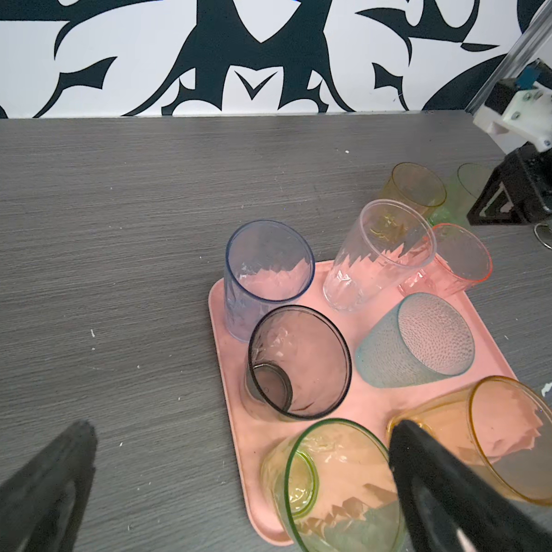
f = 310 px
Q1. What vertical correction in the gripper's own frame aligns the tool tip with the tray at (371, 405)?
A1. 22.0 centimetres down

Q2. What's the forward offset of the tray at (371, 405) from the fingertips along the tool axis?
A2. Roughly 19.7 centimetres

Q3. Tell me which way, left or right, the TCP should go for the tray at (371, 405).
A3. Right

